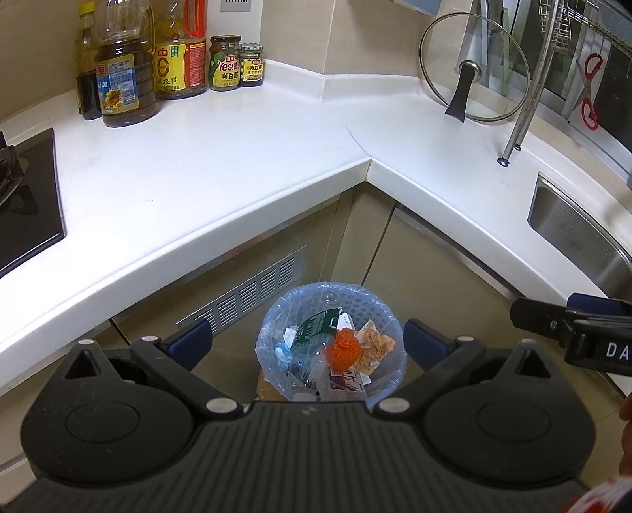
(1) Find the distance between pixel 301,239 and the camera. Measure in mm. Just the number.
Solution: 425
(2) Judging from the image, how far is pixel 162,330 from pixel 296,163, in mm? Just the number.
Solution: 257
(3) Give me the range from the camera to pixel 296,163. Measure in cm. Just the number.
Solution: 35.1
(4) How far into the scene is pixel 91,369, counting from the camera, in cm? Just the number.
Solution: 7.3
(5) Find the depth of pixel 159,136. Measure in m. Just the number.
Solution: 0.376
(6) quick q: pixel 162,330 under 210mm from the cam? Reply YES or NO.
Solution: NO.
